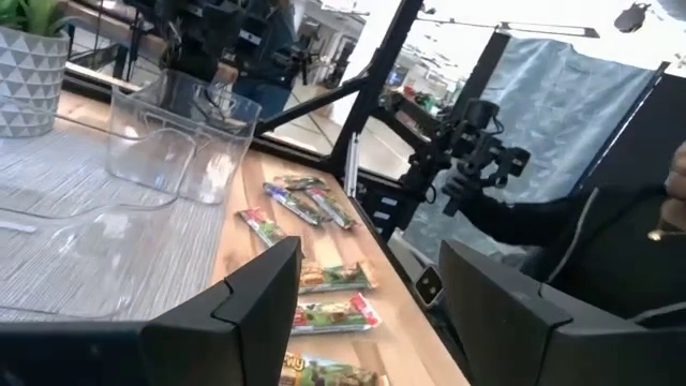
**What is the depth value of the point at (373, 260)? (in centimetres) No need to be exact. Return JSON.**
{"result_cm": 53}

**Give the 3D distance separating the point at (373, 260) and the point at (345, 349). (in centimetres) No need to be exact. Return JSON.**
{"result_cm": 20}

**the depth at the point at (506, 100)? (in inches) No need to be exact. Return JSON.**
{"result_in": 96}

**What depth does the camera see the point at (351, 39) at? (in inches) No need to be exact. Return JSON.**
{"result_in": 145}

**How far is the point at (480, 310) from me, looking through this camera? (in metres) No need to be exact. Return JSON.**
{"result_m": 0.08}

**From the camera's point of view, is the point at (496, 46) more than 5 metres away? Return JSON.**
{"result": false}

